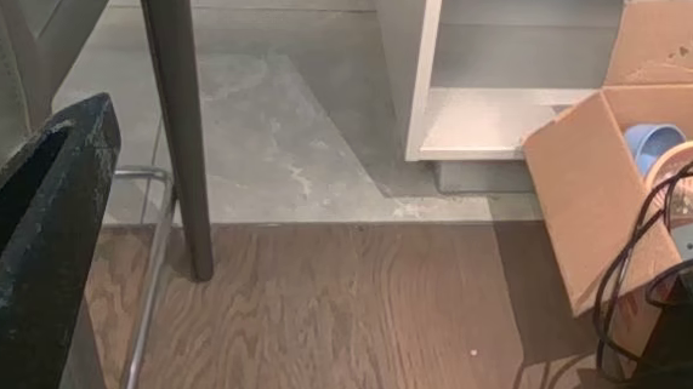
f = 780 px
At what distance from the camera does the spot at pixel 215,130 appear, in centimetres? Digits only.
121.4
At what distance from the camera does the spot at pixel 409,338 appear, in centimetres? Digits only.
94.3
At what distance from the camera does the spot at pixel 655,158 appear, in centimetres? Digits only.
96.2
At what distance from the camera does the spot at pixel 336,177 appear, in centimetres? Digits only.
114.4
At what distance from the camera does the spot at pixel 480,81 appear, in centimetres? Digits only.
115.1
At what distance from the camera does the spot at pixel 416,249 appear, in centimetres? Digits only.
104.9
